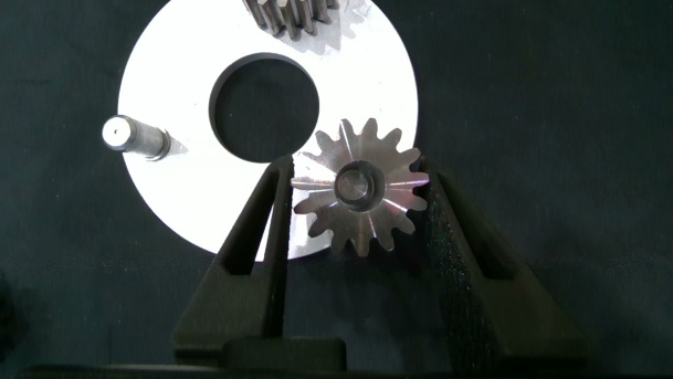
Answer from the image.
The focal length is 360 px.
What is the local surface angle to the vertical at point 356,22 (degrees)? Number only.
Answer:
88
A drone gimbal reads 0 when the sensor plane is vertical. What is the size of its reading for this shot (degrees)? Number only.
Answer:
88
